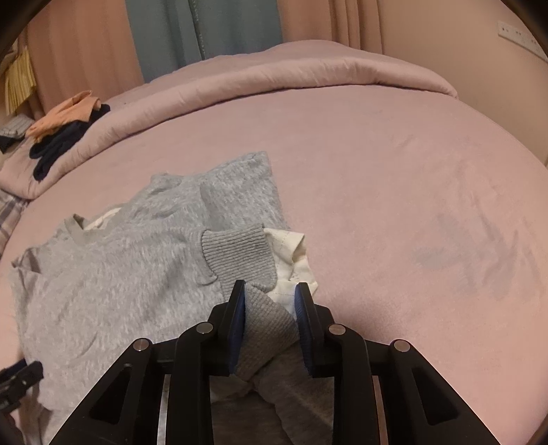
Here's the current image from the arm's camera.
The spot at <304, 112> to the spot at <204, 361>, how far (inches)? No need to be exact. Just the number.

14

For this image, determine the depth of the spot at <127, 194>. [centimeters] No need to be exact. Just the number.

24

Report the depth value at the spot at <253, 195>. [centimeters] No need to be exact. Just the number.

15

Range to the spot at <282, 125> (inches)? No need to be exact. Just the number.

12

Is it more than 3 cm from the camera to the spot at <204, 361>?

Yes

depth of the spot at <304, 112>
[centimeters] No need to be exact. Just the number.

32

